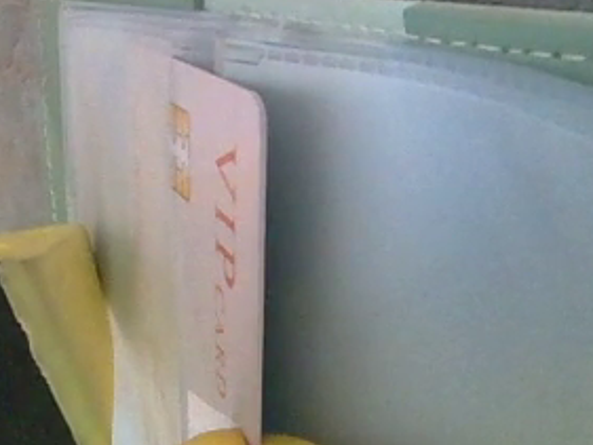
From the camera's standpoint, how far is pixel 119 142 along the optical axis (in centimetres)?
13.3

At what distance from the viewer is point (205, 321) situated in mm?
103

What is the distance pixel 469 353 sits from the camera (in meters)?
0.08

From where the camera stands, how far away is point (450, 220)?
78mm

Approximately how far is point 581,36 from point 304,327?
4.6cm

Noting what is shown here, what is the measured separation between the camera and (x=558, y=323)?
7.1 centimetres

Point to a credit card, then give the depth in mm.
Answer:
[220,256], 98 mm

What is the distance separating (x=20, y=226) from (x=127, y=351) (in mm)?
90

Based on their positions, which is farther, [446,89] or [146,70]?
[146,70]

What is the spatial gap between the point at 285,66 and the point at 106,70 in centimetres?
5.4

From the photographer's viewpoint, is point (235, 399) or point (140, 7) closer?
point (235, 399)

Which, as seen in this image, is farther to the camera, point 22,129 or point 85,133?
point 22,129

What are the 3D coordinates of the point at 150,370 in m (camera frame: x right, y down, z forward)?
(-0.022, 0.022, 0.127)

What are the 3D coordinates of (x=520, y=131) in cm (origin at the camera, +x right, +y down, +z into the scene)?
(1.9, -0.8, 7.1)

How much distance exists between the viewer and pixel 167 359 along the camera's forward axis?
11.9 centimetres

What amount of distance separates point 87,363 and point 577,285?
77mm

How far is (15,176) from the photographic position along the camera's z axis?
0.21m

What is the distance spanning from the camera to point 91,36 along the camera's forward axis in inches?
5.65
